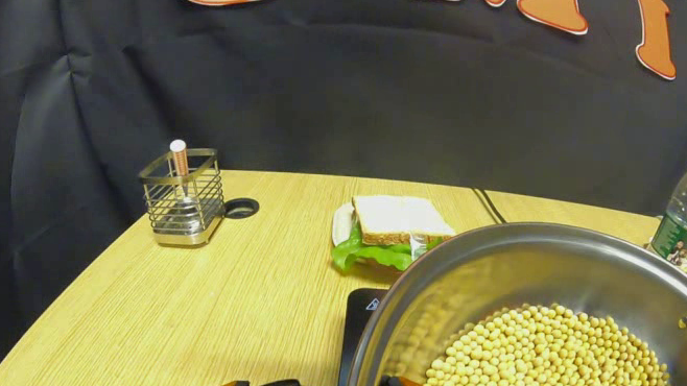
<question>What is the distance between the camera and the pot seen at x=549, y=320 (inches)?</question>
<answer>About 7.7 in</answer>
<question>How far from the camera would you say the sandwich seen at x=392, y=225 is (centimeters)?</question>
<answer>About 33.1 cm</answer>
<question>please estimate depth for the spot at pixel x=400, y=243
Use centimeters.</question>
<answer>About 31.7 cm</answer>
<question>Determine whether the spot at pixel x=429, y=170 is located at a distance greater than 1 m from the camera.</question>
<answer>No</answer>
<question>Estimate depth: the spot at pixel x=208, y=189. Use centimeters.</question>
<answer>About 38.6 cm</answer>
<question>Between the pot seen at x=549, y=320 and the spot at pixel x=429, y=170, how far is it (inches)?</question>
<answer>About 16.3 in</answer>
